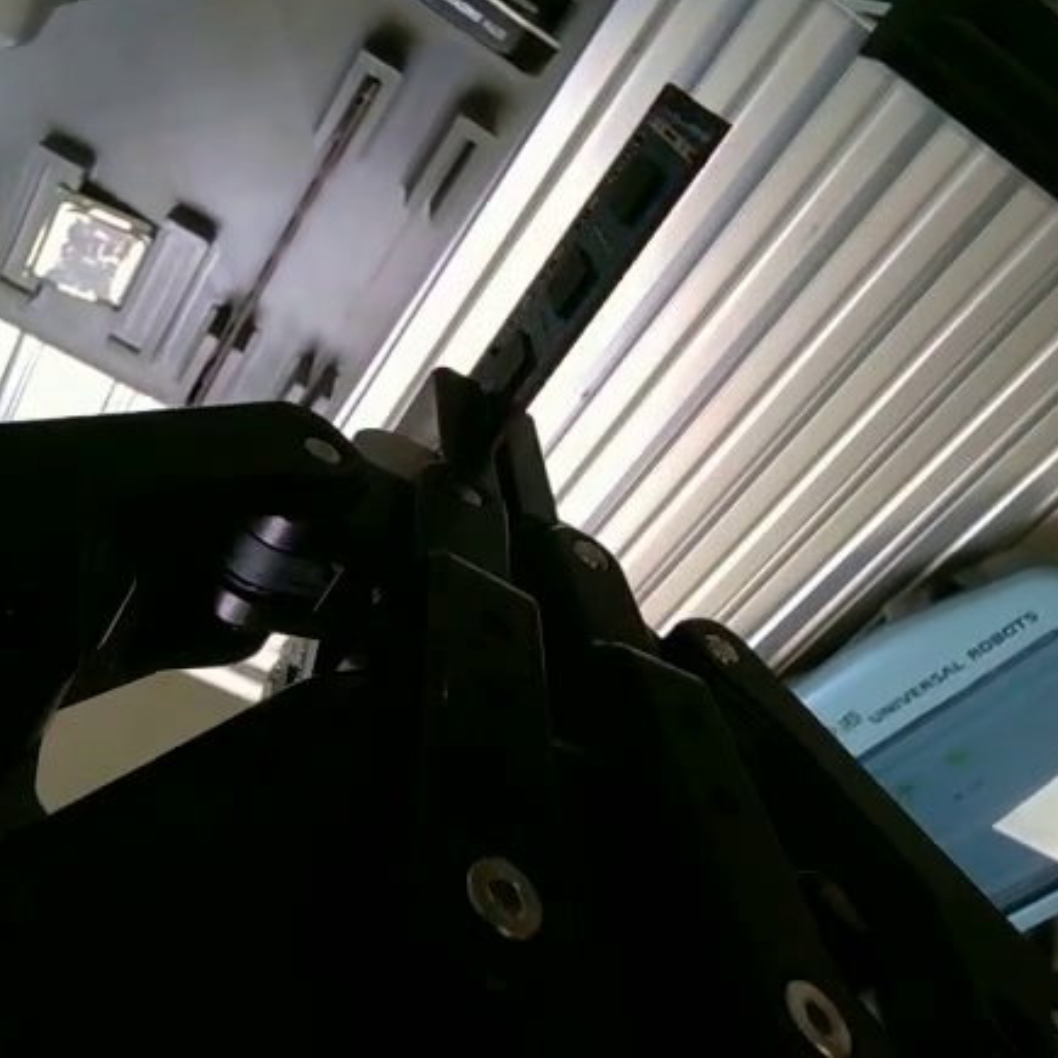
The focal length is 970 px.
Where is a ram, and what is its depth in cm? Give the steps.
Location: (609, 229)
Edges: (498, 391), (697, 106)
Apparent size = sqrt((697 - 498)^2 + (391 - 106)^2) = 348 px
Physical size ≈ 5.0 cm
Depth = focal length * physical size / apparent size = 970 * 5.0 / 348 = 13.9 cm
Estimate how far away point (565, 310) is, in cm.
14.4
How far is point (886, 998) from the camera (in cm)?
8.3
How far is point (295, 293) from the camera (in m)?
0.354
